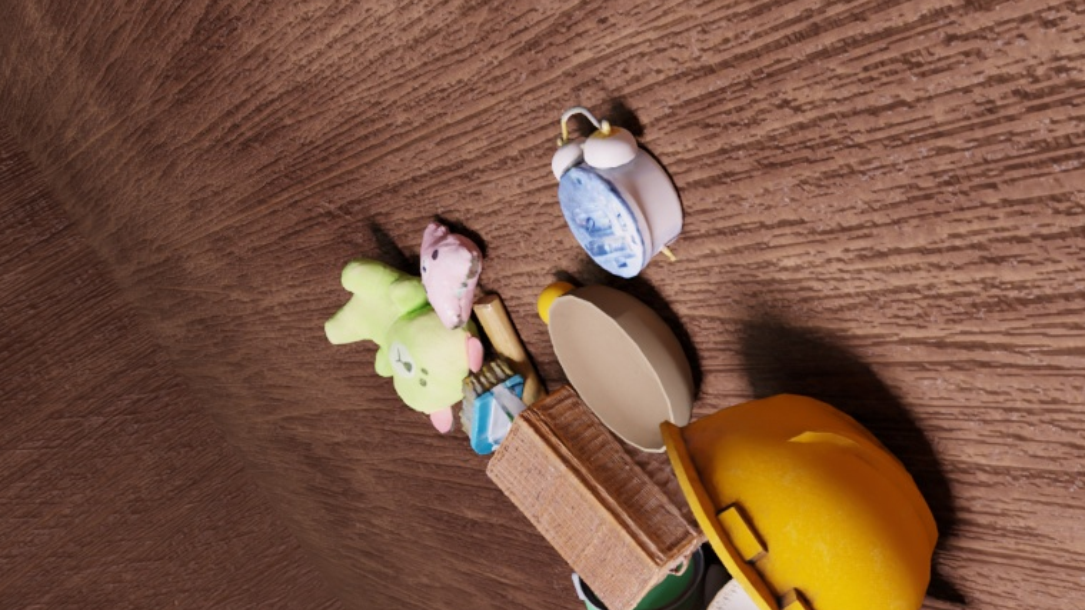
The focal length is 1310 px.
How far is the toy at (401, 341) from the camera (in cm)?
138.9
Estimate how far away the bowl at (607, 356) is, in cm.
107.5
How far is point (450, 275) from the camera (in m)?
1.231
